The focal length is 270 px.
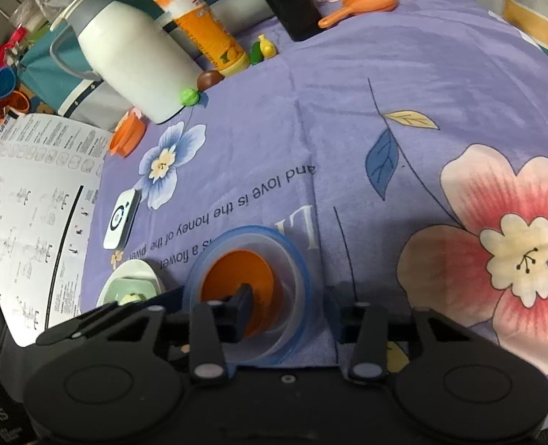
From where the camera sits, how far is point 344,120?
242 millimetres

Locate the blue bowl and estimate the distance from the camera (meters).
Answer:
(302,274), 0.152 meters

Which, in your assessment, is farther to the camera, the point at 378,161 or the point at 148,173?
the point at 148,173

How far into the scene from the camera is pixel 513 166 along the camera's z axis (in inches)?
5.52

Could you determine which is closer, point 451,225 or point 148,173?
point 451,225

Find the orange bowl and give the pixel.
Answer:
(237, 274)

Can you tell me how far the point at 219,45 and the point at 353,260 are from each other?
1.202ft

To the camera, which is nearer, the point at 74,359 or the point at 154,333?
the point at 74,359

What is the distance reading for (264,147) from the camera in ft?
0.933

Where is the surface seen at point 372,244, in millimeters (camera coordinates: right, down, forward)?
(70, 16, 183)

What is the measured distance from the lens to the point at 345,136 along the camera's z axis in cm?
23.3

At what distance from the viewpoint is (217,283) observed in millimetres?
171

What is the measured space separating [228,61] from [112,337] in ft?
1.377

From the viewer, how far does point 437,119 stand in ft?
0.619

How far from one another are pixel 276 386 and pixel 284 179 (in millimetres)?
212

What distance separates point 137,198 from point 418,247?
1.270ft

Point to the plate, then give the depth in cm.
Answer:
[131,273], 30.2 cm

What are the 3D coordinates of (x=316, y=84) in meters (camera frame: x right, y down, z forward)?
(0.048, -0.164, 0.287)

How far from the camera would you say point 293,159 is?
0.255 metres

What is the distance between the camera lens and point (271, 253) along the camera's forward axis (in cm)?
16.1
